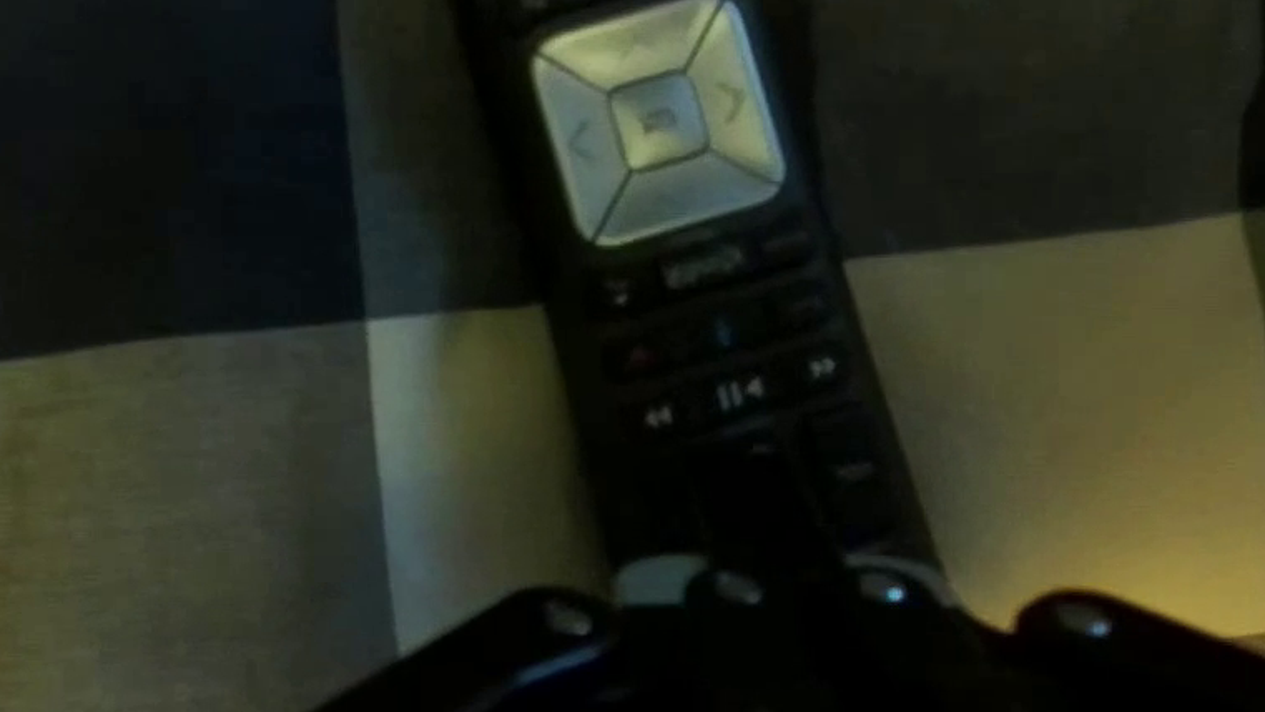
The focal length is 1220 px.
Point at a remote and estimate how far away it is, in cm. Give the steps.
Position in the image: (733, 428)
Edge pixels: (523, 226), (796, 147)
Span in the image = √((796 - 523)² + (226 - 147)²) = 284 px
Physical span ≈ 4.4 cm
Depth = focal length × physical span / span in the image = 1220 × 4.4 / 284 = 18.9 cm
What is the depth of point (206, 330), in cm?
19.5
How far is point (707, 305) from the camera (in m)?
0.19
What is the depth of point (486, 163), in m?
0.20
